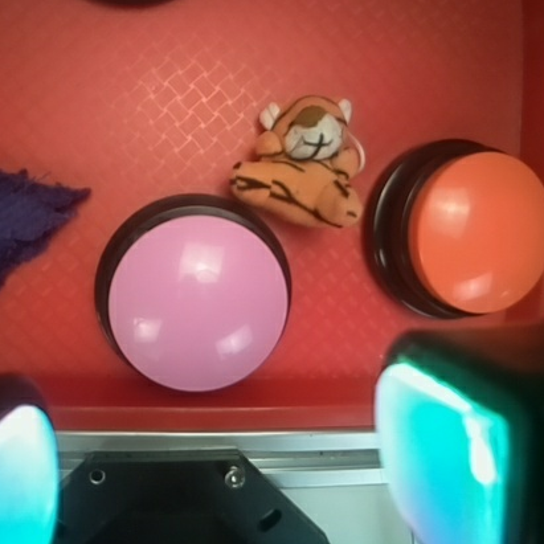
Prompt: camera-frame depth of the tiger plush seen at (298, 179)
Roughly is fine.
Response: Somewhere near 18 centimeters.

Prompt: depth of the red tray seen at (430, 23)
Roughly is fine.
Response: Somewhere near 21 centimeters.

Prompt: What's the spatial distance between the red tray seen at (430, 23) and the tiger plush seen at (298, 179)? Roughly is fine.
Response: Just about 12 centimeters.

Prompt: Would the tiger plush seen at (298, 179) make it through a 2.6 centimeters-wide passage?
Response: no

